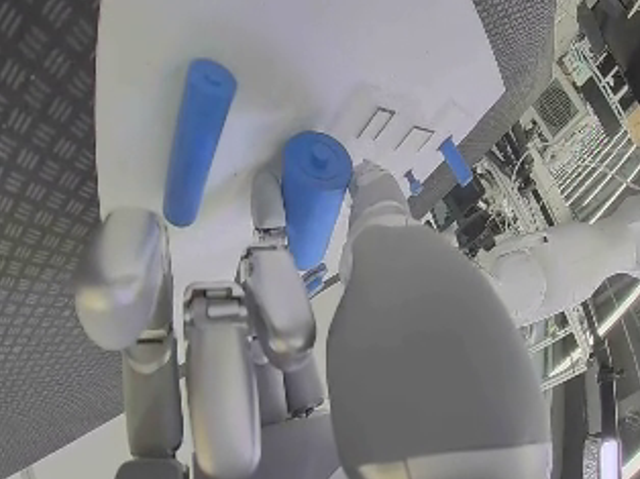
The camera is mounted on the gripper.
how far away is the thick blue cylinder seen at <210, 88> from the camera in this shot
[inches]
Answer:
2.5 inches
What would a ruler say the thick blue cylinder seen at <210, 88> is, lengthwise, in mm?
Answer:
47 millimeters
